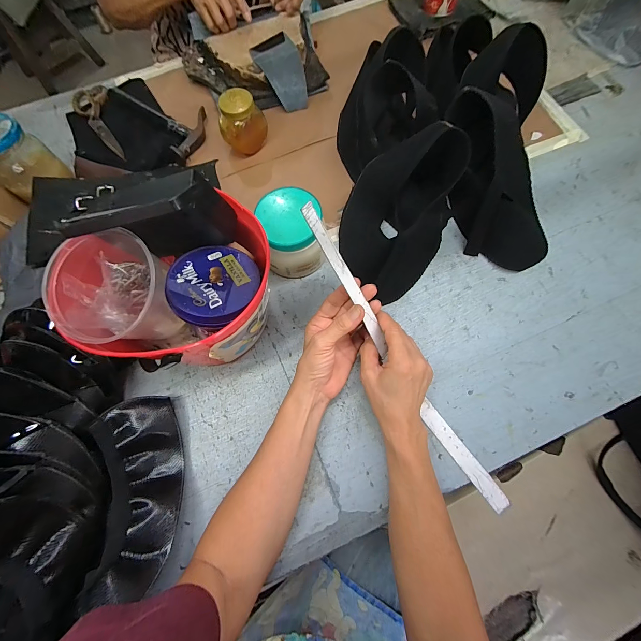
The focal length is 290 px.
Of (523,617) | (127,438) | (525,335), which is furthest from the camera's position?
(523,617)

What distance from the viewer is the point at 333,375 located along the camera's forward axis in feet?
1.176

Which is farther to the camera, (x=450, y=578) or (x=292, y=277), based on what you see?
(x=292, y=277)

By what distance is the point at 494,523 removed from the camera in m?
0.519

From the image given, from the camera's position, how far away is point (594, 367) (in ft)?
1.328

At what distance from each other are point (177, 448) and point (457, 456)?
1.181 ft

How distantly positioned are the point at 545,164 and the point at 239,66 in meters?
0.572

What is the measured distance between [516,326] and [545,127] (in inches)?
15.84

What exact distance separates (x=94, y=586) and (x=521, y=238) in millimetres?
680

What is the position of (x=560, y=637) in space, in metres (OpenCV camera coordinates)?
(0.381, 0.503, 0.464)

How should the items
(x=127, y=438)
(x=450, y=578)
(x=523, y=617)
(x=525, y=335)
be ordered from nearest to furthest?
(x=450, y=578), (x=127, y=438), (x=525, y=335), (x=523, y=617)

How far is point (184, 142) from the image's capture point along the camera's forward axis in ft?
1.709

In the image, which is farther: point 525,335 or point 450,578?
point 525,335

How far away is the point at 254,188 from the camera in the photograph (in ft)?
1.690

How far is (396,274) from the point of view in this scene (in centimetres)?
44.1

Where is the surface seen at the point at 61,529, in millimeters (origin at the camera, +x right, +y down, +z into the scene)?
(-254, 206, 287)

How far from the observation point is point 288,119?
559 millimetres

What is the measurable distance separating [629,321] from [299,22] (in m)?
0.781

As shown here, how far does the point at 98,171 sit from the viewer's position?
50.6 centimetres

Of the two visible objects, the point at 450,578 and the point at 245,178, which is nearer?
the point at 450,578

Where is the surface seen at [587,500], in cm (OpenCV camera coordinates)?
(48.0, 32.4, 52.5)

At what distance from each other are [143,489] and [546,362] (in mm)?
545

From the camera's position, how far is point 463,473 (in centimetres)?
36.9
